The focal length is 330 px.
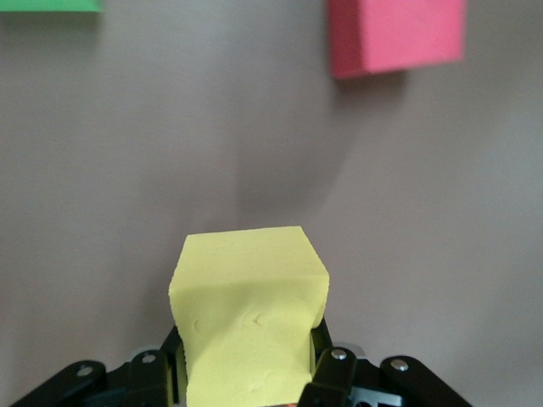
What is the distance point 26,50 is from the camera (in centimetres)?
20.6

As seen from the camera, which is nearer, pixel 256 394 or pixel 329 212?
pixel 256 394

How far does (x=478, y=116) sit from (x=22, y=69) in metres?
0.340

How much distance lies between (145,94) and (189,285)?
0.516ft

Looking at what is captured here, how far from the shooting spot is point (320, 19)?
231 mm

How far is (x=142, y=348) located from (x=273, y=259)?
199 mm

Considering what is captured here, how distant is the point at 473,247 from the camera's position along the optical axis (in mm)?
312

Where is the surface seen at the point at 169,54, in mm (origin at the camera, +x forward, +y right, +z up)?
(221, -71, 102)

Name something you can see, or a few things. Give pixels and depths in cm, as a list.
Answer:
- yellow block (247,327): 12.8 cm

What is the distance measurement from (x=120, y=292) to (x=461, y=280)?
313 millimetres

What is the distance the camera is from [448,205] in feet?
0.963

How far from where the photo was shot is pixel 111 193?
239 millimetres

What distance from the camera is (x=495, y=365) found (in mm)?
364

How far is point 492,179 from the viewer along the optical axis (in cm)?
29.4

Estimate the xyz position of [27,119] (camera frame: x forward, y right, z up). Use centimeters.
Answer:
(21.6, -16.4, 5.7)

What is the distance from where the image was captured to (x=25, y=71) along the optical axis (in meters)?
0.209

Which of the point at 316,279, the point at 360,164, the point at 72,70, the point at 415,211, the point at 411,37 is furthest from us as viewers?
the point at 415,211

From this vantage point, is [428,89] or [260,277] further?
[428,89]
